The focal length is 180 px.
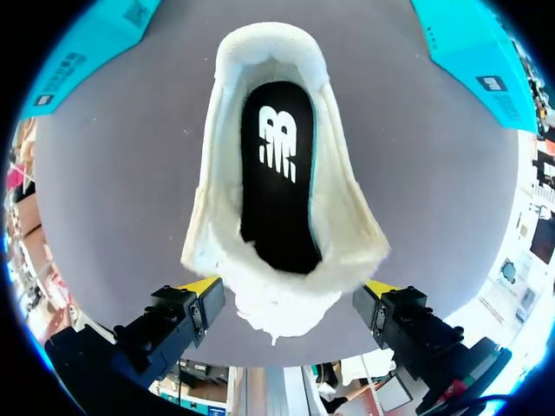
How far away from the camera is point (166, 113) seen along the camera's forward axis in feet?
0.462

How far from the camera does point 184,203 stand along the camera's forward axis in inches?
6.99

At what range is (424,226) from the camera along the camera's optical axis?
222 millimetres

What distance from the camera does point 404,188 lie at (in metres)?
0.197

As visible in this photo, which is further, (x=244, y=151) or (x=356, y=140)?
(x=356, y=140)

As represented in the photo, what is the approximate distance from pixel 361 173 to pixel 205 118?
0.173 meters

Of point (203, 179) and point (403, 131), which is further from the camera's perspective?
point (403, 131)

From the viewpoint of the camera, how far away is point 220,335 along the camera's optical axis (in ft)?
0.861

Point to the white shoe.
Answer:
(342, 217)

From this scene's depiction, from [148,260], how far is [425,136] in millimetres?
415

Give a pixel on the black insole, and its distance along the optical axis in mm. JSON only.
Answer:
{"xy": [277, 182], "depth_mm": 143}

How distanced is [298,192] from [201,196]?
0.077 m

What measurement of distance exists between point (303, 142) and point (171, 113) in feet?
0.481

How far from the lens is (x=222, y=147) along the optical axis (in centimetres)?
10.5

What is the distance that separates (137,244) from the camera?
188 mm

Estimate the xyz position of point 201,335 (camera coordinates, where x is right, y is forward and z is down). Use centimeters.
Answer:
(-4.6, 7.2, 6.4)

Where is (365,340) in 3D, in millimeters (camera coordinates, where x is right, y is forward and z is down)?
(174, 317, 290)

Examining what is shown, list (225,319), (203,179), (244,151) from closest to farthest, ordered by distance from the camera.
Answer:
(203,179) → (244,151) → (225,319)

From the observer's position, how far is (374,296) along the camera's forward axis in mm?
81
